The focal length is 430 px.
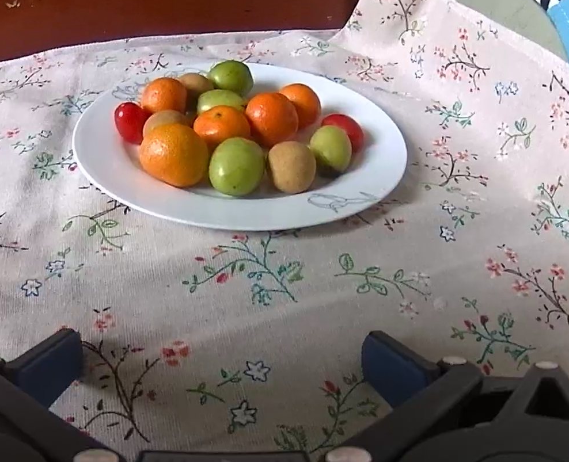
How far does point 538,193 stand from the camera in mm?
252

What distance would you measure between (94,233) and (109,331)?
0.06 meters

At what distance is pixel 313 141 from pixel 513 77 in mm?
169

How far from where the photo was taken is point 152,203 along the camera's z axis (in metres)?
0.19

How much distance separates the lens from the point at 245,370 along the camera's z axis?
149 millimetres

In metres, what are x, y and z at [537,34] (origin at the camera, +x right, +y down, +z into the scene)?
(0.184, -0.136, 0.242)

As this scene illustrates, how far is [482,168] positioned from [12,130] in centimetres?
33.6

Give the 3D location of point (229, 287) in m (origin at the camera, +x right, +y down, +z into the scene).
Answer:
(-0.023, 0.024, 0.178)

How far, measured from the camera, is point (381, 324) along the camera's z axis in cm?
17.2

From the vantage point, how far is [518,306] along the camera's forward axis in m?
0.19

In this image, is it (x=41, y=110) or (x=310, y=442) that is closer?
(x=310, y=442)

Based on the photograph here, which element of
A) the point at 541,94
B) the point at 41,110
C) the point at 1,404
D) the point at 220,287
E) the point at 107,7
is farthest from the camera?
the point at 107,7

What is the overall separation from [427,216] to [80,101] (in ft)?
0.86

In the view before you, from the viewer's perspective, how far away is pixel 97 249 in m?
0.19

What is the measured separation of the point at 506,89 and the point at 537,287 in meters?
0.16

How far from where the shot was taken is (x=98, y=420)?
125mm

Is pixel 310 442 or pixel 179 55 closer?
pixel 310 442

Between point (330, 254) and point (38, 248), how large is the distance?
0.458ft

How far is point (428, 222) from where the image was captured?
0.22m

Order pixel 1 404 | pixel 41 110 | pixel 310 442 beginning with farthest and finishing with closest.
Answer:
pixel 41 110 → pixel 310 442 → pixel 1 404

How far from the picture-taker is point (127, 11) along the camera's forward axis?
1.159 ft

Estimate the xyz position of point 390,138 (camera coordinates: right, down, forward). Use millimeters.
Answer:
(68, -58, 265)

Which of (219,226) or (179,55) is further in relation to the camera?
(179,55)
